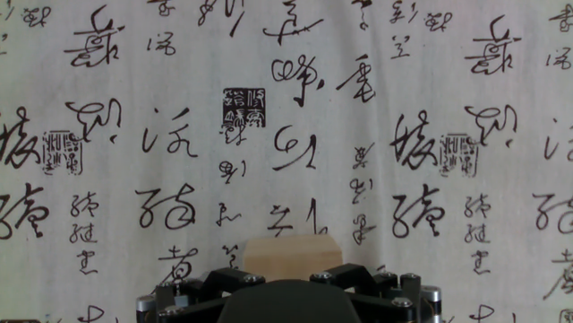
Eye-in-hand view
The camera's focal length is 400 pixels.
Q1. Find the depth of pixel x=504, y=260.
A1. Relative to the camera, pixel x=504, y=260 sits at a depth of 30.2 cm.

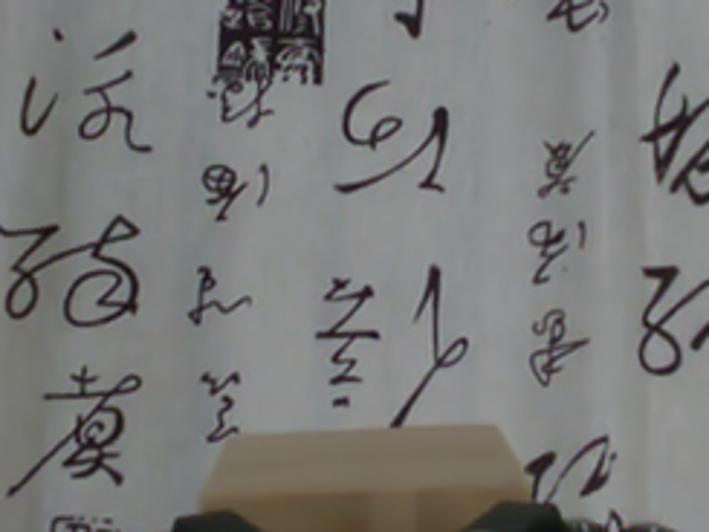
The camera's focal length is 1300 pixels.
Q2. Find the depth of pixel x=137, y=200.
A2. Relative to the camera, pixel x=137, y=200 sits at a depth of 38.1 cm.

